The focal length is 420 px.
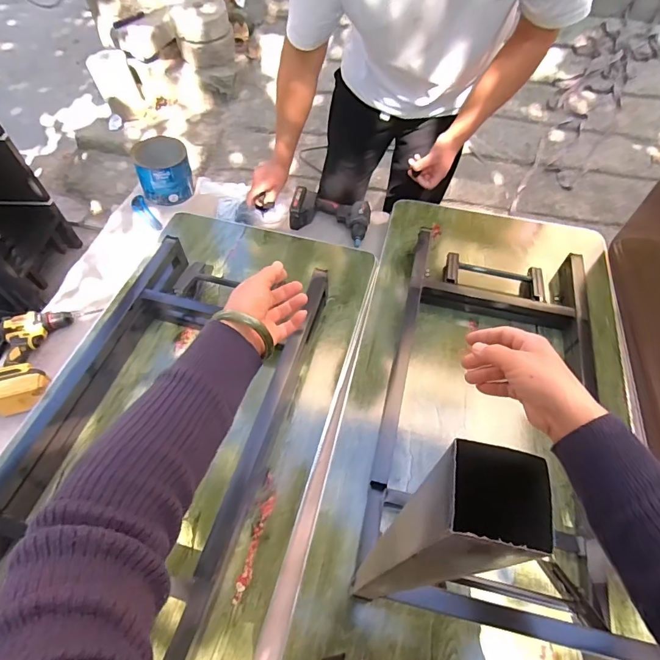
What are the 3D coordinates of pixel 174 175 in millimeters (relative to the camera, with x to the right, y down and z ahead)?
(-457, -453, 1234)

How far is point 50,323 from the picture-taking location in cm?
102.6

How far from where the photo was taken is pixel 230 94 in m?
2.270

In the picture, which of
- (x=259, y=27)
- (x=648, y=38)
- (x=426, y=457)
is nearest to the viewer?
(x=426, y=457)

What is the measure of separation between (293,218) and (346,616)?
0.968 meters

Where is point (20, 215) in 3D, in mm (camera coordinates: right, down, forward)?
(-1387, -513, 1886)

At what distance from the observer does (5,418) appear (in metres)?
0.883

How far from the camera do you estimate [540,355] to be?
0.400 meters

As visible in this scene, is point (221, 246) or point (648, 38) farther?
point (648, 38)

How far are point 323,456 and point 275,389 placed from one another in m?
0.167

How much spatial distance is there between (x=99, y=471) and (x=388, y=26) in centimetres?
93.5

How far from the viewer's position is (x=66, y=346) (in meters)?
1.022

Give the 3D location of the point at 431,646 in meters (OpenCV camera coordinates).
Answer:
(0.163, 0.509, 0.676)

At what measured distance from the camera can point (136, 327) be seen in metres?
0.954

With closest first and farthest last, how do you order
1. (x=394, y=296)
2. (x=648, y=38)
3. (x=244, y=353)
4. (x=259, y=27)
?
1. (x=244, y=353)
2. (x=394, y=296)
3. (x=648, y=38)
4. (x=259, y=27)

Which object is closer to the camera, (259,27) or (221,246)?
(221,246)

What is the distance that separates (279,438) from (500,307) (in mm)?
643

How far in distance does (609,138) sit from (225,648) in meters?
2.366

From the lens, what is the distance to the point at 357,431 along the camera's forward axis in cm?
86.6

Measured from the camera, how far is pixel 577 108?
201.2cm

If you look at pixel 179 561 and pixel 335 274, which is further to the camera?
pixel 335 274

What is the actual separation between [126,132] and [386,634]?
2448 mm

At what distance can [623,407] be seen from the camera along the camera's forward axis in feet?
2.976
